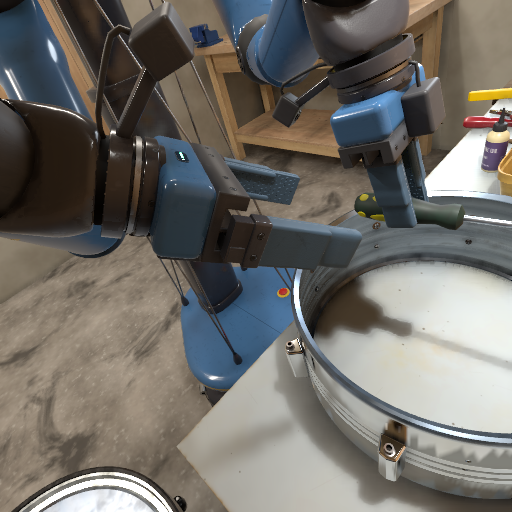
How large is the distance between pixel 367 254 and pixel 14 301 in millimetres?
2365

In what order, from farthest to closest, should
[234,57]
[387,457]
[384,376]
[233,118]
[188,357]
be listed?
[233,118] > [234,57] > [188,357] > [384,376] > [387,457]

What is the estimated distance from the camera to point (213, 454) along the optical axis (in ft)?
1.426

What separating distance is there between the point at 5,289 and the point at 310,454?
7.970 feet

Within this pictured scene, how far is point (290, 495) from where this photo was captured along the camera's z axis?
0.382 metres

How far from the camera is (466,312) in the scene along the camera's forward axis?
496mm

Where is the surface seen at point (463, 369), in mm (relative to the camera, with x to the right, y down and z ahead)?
(267, 146, 437)

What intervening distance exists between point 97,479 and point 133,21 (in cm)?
250.3

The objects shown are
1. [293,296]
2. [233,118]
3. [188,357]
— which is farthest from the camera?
[233,118]

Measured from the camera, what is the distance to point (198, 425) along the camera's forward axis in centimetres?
46.8

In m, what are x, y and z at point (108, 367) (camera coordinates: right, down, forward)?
(-0.682, 0.516, 1.576)

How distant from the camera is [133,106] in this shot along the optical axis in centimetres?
18.2

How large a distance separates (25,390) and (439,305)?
1.820 m

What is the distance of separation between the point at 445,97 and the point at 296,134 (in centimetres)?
94.1

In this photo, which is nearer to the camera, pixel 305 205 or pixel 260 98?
pixel 305 205

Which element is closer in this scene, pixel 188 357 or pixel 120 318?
pixel 188 357

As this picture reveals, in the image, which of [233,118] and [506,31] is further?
[233,118]

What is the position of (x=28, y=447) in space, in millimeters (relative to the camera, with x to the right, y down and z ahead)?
(-914, 769, 1368)

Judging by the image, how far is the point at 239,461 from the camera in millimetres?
421

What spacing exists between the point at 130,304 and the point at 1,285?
3.166ft

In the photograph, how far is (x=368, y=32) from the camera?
254 mm

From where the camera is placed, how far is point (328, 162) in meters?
2.524

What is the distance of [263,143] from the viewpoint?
2.626 metres
